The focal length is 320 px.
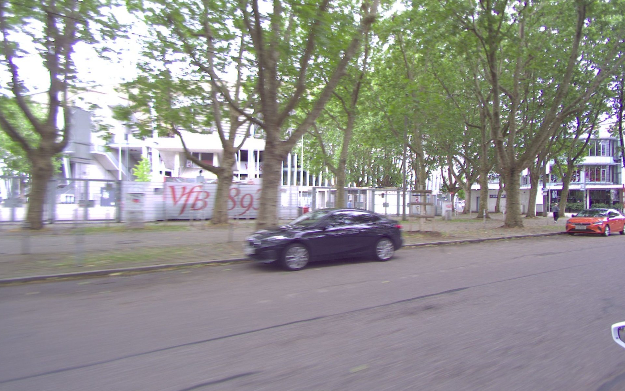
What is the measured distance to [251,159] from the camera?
70.9m

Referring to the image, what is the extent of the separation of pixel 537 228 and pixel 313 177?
60.9m

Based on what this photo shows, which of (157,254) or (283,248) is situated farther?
(157,254)

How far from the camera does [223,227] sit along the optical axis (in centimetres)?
1532

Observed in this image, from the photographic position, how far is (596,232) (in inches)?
660

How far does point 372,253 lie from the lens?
8648mm

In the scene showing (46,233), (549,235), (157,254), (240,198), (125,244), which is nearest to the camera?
(157,254)

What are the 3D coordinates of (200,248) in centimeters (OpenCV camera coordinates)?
(-342, 155, 981)

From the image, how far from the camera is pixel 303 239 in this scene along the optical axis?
25.4 ft

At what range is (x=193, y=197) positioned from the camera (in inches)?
883

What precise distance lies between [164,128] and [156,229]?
9.90 metres

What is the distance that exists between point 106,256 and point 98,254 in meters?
0.27

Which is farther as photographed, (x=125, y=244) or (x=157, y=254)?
(x=125, y=244)

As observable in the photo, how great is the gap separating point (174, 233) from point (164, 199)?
31.5 ft

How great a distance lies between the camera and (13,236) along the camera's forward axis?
37.4 feet

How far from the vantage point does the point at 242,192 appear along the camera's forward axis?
24274 millimetres

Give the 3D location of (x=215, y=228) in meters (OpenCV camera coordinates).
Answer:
(-4.51, 1.48, 15.03)

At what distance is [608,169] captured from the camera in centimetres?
6018

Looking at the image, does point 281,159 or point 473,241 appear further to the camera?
point 473,241

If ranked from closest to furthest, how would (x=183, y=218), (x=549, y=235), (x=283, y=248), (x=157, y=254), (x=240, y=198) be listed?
(x=283, y=248), (x=157, y=254), (x=549, y=235), (x=183, y=218), (x=240, y=198)

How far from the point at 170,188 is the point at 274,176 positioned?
13326 millimetres

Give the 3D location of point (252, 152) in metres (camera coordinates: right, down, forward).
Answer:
(-14.16, -9.80, 75.99)

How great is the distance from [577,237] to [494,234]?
126 inches
